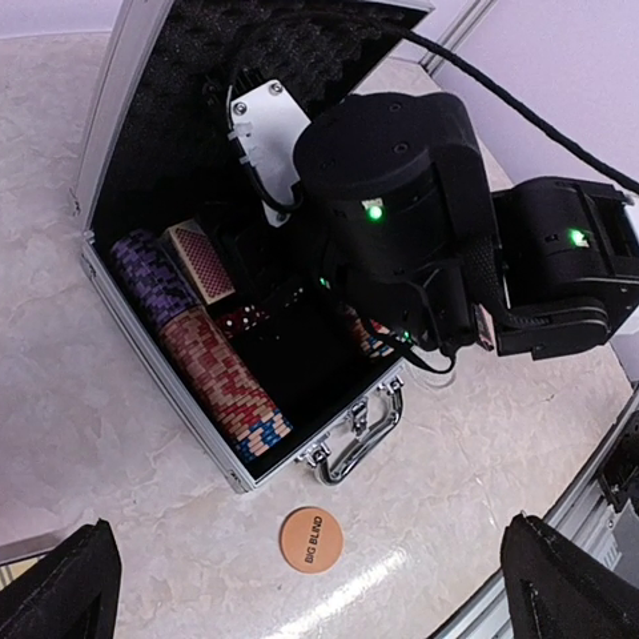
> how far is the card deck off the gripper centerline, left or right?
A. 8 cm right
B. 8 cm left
B. 8 cm left
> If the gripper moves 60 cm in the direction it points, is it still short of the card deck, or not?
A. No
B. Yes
A. No
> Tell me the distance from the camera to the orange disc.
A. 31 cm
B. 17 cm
A. 31 cm
